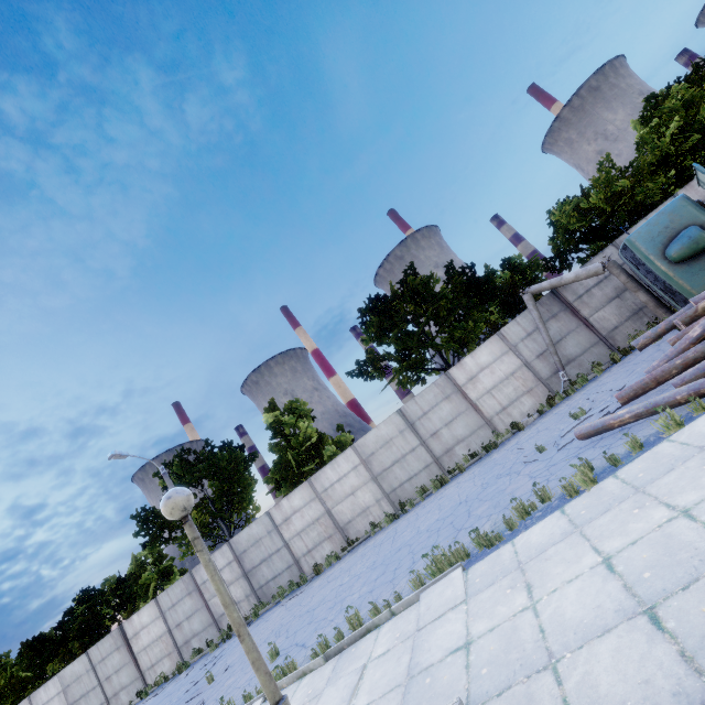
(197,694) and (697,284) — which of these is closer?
(697,284)

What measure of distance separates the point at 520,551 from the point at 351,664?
11.6ft

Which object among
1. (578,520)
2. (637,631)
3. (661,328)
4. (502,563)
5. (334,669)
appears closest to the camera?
(637,631)

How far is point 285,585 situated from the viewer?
17562mm

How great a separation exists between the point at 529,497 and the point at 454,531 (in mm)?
2236

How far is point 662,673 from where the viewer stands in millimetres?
2643

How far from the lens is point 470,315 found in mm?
19578

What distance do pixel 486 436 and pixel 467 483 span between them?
12.6 feet

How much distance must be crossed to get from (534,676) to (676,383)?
20.2 feet

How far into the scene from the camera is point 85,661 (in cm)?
2048

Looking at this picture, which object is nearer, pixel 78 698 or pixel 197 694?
pixel 197 694

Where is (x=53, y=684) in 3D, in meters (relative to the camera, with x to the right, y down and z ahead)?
(-17.95, 19.93, 21.16)

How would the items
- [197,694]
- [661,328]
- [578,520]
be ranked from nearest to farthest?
[578,520], [661,328], [197,694]

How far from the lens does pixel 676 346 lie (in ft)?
26.3

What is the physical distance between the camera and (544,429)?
1183 centimetres

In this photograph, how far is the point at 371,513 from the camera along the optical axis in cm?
1670

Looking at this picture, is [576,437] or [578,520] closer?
[578,520]

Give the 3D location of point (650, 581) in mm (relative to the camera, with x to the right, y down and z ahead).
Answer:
(2926, 2244, 3461)

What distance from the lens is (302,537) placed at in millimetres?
17578

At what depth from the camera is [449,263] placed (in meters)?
21.6

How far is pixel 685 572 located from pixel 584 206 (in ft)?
59.5

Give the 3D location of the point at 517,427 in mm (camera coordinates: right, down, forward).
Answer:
(6581, 3015, 14086)

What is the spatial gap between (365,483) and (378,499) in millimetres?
958
